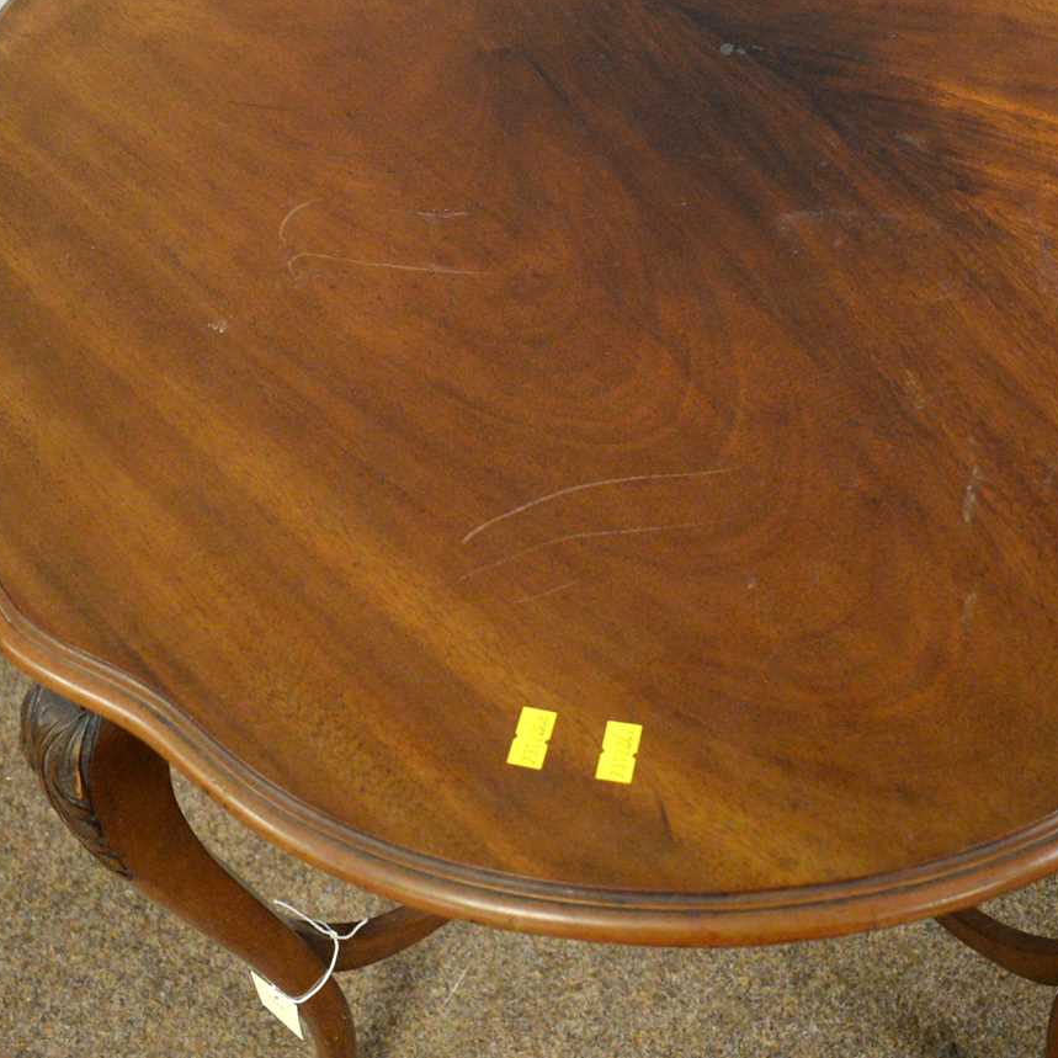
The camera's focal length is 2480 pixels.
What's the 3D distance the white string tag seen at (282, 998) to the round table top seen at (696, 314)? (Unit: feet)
1.6 ft.

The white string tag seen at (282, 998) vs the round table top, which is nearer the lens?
The round table top.

